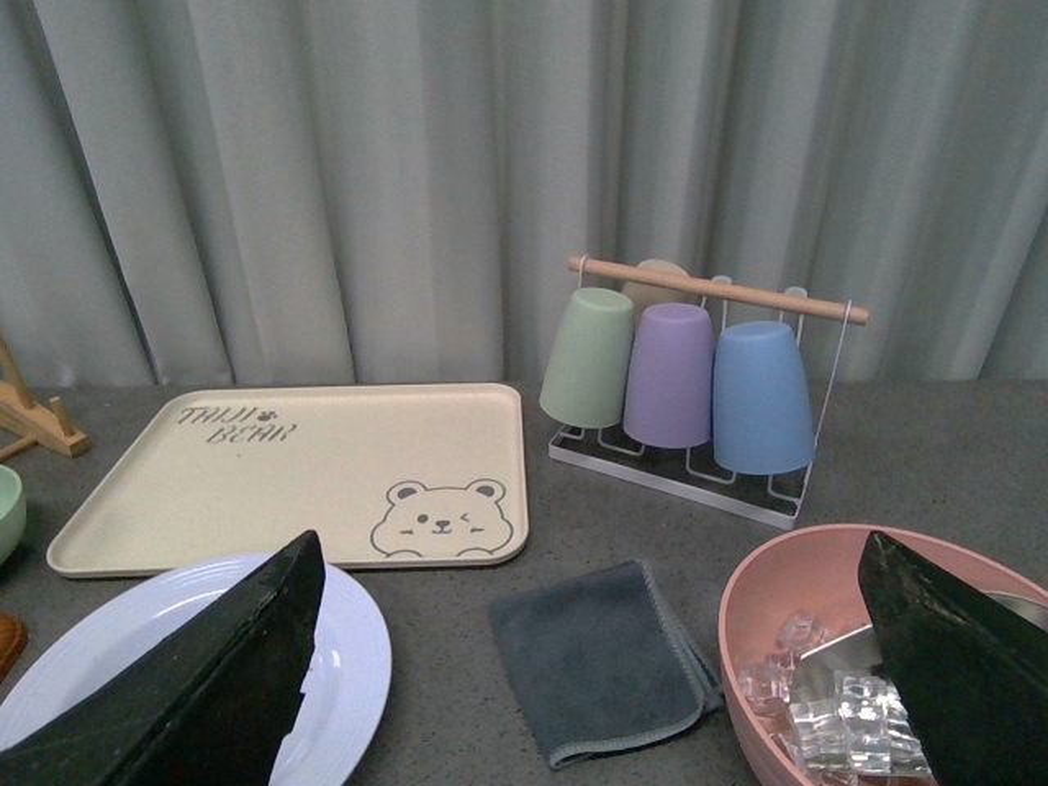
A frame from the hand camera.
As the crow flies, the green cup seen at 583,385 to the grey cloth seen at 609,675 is 24.5 centimeters.
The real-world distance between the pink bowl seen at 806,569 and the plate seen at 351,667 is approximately 28.7 centimeters.
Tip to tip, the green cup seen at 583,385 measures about 12.4 centimeters.
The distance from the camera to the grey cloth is 41.3 centimeters.
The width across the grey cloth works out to 12.0 centimeters.
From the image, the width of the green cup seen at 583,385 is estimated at 6.9 centimeters.
